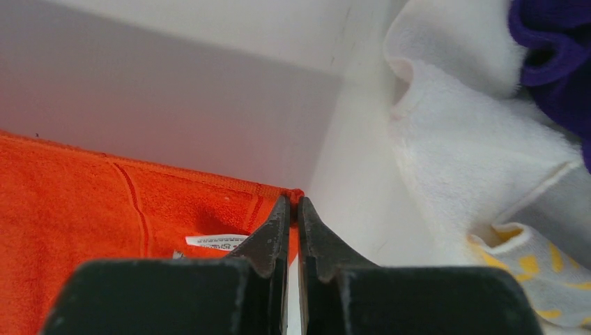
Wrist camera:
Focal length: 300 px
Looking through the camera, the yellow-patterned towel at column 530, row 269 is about 8.7in away.
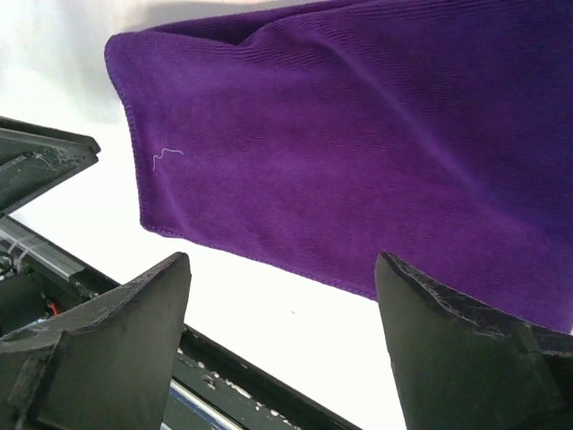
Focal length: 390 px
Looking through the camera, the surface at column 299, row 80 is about 8.1in away.
